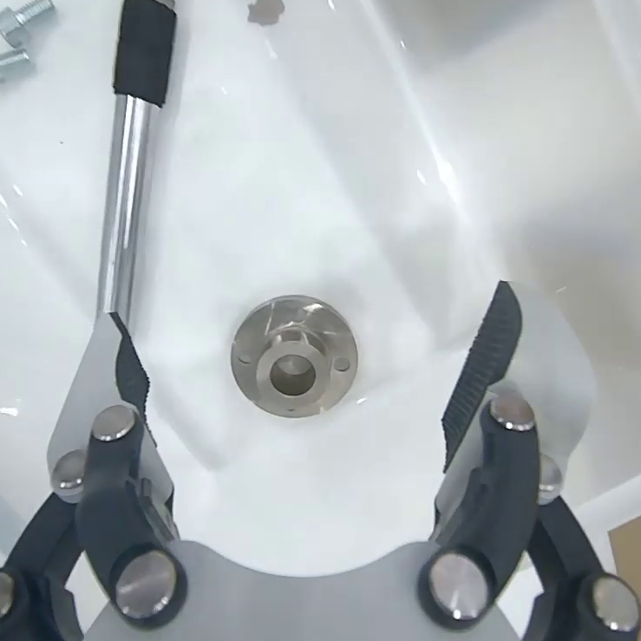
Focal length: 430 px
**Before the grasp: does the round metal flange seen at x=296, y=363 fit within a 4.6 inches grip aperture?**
Yep.

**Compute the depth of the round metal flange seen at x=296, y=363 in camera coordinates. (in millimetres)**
191

